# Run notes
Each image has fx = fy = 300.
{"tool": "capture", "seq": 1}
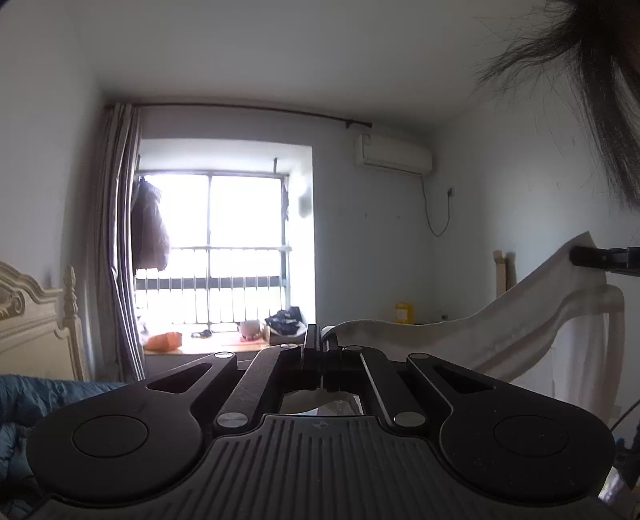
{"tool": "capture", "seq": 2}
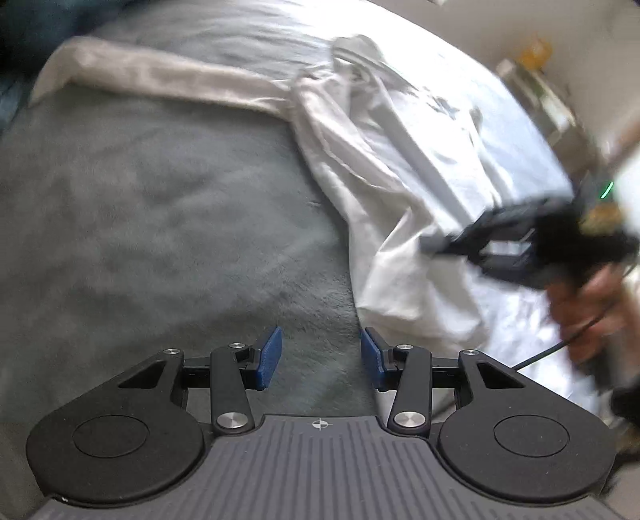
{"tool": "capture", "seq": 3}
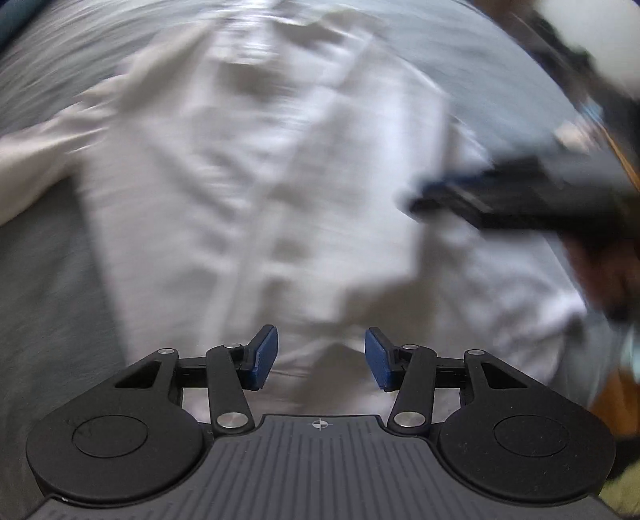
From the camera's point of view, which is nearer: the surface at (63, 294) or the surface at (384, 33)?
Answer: the surface at (63, 294)
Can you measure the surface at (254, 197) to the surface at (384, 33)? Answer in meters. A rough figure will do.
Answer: 0.3 m
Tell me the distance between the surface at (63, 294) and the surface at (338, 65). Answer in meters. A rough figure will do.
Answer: 0.3 m
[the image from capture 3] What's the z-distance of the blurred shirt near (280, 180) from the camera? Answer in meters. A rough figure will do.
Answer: 0.2 m
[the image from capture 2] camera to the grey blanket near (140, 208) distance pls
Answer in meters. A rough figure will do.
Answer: 0.2 m
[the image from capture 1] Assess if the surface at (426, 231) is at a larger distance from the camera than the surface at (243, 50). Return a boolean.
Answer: true
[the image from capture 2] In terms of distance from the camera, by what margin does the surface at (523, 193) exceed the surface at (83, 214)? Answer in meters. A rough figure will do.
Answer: 0.4 m
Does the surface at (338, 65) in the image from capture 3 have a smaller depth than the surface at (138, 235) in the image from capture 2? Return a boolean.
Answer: false
